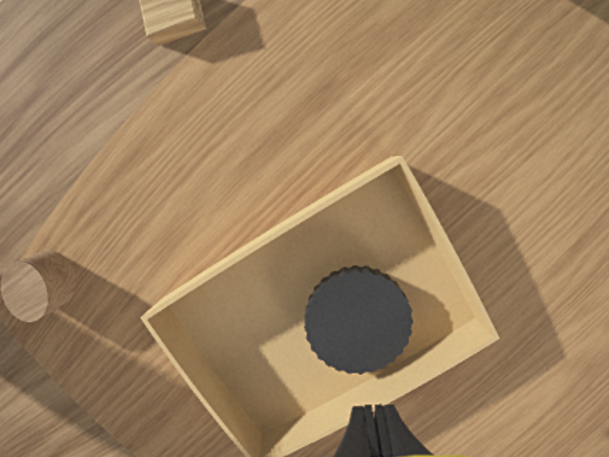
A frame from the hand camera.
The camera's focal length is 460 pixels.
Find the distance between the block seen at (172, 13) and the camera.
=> Depth: 176 millimeters.
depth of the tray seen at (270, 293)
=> About 205 millimeters from the camera.
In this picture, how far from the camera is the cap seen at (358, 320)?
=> Around 192 millimeters.
